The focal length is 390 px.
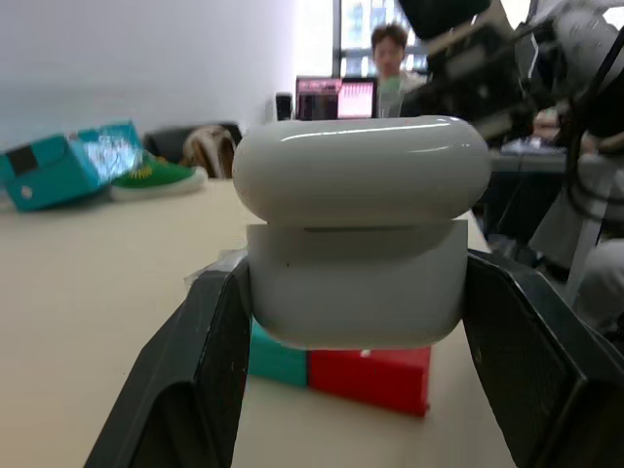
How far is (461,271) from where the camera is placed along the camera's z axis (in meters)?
0.086

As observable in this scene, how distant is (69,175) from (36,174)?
5.9 cm

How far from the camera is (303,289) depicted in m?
0.087

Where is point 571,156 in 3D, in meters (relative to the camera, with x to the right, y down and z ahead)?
(0.207, -0.069, 0.296)

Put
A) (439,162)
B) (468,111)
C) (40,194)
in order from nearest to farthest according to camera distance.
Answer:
(439,162) < (468,111) < (40,194)

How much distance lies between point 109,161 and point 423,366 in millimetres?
709

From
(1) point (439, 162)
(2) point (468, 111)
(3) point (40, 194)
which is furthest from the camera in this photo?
(3) point (40, 194)

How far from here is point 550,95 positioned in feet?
0.808

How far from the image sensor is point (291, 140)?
7.6 centimetres

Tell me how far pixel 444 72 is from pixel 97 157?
0.672 meters

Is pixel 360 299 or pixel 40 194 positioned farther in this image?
pixel 40 194

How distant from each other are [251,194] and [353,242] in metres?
0.024

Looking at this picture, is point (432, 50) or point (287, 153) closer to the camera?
point (287, 153)

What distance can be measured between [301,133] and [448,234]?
3.8cm

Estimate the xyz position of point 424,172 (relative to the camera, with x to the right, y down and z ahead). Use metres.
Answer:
(0.022, -0.014, 0.073)

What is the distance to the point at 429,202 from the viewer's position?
76 mm

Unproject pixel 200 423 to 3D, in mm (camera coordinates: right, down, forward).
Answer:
(-17, 29, 62)

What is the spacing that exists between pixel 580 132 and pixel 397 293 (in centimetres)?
28.2

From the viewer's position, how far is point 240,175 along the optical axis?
0.264ft

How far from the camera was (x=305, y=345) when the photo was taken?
0.091 metres

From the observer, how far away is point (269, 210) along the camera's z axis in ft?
0.262

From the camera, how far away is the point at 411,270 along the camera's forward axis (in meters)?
0.085

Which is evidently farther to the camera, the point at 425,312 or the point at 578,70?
the point at 578,70
